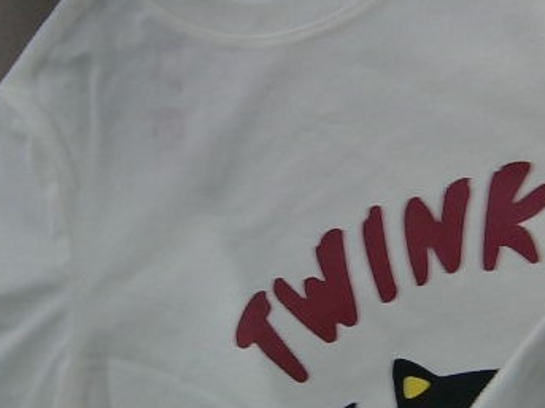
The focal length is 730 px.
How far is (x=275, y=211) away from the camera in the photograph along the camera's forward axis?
374 mm

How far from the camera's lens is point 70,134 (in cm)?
42.1

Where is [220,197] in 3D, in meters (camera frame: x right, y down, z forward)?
(-0.027, -0.003, 0.385)

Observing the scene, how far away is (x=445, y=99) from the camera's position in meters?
0.340

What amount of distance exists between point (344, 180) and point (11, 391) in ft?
0.780

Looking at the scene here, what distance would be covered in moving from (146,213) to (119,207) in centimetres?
1.8

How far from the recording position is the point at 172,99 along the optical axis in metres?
0.395

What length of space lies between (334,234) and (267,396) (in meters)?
0.091

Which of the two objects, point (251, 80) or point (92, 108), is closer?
point (251, 80)

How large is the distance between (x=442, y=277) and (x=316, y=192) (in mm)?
74

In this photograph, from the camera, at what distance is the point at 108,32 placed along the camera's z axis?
409 millimetres

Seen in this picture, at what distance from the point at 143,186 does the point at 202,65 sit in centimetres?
7.3

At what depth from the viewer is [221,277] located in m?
0.386

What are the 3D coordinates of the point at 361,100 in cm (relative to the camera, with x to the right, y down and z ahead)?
(4.3, -5.0, 35.5)

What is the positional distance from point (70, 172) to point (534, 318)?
26.0 centimetres

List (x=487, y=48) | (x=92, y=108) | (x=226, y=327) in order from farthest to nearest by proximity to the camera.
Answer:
1. (x=92, y=108)
2. (x=226, y=327)
3. (x=487, y=48)

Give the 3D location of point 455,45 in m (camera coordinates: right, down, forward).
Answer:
(0.084, -0.073, 0.338)

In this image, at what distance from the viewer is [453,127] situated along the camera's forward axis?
338 mm

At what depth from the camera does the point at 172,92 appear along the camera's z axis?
39.5 cm

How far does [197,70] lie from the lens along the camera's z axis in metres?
0.389

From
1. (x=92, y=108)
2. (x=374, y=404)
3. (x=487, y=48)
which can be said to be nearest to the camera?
(x=487, y=48)

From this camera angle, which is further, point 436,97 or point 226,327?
point 226,327

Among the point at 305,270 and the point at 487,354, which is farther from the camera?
the point at 305,270
